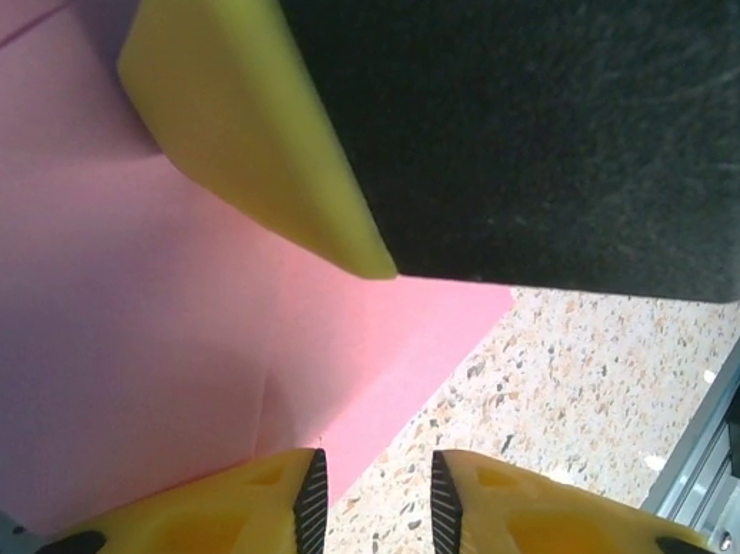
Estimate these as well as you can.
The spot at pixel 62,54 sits 66 mm from the camera.
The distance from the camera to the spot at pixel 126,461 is 81 mm.
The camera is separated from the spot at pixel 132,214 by 75 mm.
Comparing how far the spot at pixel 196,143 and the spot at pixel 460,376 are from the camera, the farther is the spot at pixel 460,376.
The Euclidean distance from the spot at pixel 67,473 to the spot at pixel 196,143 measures 49 mm.
